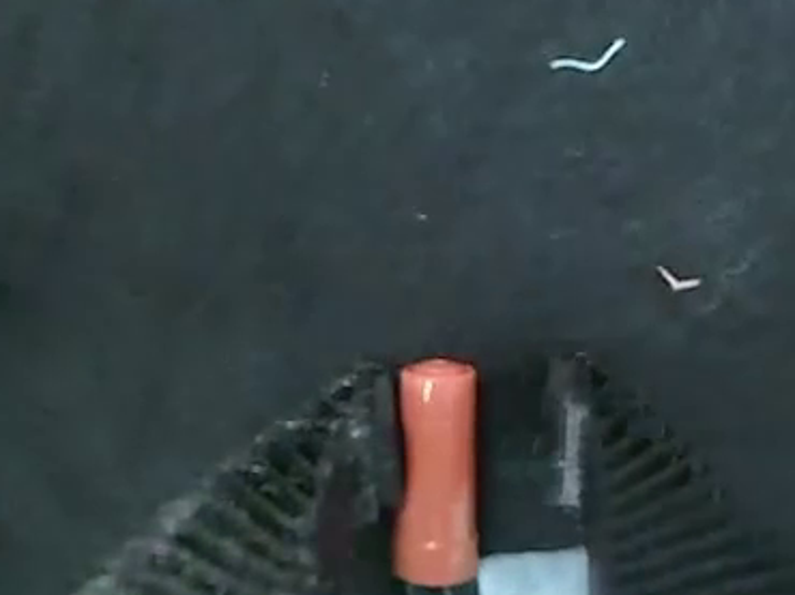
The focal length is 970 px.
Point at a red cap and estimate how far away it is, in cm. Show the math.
Pixel: (437, 488)
Endpoints: (436, 359), (436, 587)
Size in the image = 587 - 359 = 228 px
Real size ≈ 2.7 cm
Depth = focal length × real size / size in the image = 970 × 2.7 / 228 = 11.5 cm
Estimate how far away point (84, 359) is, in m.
0.121
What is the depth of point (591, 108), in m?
0.124
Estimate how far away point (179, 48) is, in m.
0.118
